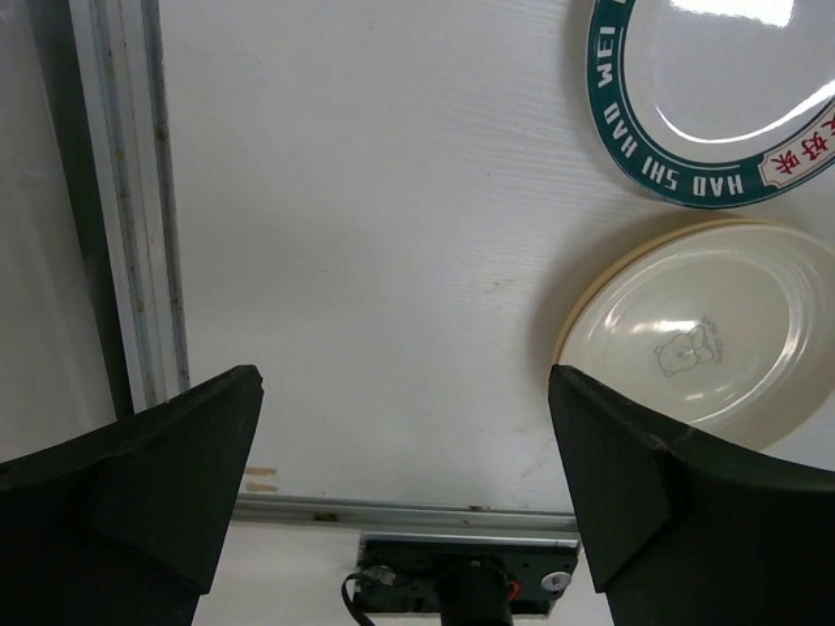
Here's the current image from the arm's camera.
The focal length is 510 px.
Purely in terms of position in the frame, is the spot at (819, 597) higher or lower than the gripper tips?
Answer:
Lower
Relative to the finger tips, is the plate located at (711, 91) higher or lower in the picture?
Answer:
Higher
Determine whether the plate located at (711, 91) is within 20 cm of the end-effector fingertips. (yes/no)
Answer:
No
